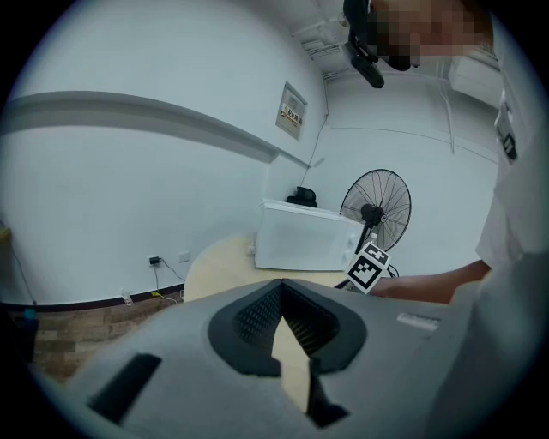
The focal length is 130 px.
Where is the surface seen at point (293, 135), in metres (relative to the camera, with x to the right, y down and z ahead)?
(0.201, -0.974, 1.351)

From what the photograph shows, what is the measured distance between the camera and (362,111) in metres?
1.281

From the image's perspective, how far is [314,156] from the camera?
1782mm

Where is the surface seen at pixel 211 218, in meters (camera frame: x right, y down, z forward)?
(-0.584, -0.004, 1.096)

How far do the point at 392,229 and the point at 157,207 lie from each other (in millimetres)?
1894

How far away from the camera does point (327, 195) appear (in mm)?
1713

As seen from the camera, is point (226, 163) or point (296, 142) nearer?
point (226, 163)

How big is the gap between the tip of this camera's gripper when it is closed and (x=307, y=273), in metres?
0.488

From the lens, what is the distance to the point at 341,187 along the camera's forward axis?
1.586 m

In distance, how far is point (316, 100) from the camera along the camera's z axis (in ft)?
4.606

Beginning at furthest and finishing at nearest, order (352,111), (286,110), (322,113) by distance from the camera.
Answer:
(322,113) > (352,111) > (286,110)

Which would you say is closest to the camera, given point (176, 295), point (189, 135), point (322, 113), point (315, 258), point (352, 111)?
point (315, 258)

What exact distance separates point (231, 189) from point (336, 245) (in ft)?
3.325

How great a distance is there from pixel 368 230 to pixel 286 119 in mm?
1410

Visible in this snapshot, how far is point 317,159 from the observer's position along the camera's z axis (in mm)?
1759

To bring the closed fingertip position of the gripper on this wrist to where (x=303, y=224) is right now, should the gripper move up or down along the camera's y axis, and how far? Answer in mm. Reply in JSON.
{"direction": "up", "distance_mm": 33}

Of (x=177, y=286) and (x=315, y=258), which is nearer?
(x=315, y=258)

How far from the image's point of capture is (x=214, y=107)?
0.672m

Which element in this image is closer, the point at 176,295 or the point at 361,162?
the point at 176,295

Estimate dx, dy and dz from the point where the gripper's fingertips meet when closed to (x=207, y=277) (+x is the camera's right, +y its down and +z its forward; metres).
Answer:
(-0.248, 0.150, 0.286)

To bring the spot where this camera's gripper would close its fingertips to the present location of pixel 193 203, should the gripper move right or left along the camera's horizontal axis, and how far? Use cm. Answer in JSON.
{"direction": "left", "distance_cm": 67.9}

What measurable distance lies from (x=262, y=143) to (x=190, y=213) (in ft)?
3.017

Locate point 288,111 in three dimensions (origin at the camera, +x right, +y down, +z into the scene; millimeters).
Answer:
(135, -1182, 1194)

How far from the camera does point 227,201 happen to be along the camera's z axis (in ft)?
3.849

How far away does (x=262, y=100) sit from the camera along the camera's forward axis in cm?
90.6

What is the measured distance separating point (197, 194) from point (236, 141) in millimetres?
584

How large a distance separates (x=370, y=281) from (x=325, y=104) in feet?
8.029
